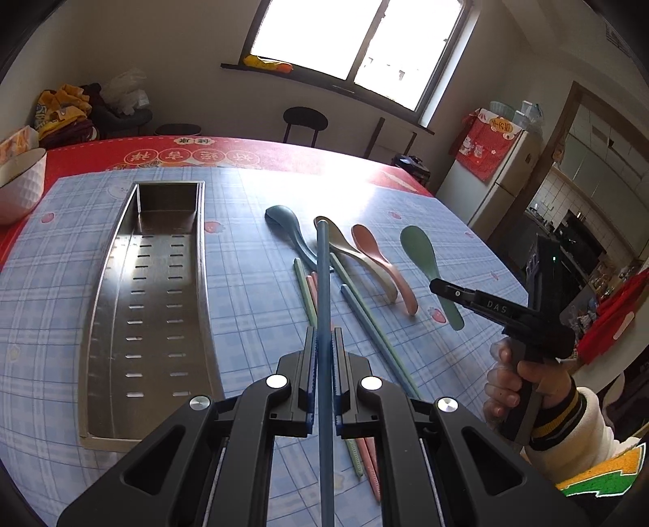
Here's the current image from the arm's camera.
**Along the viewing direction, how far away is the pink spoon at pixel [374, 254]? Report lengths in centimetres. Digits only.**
32.8

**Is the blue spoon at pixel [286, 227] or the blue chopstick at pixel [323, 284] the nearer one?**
blue chopstick

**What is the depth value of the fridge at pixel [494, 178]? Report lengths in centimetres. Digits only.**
142.3

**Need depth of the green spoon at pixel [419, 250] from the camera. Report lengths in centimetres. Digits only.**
29.3

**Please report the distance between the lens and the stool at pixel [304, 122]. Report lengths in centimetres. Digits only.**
116.1

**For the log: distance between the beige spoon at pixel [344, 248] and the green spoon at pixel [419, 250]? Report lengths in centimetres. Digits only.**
9.4

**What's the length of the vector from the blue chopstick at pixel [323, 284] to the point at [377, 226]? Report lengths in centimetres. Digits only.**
30.7

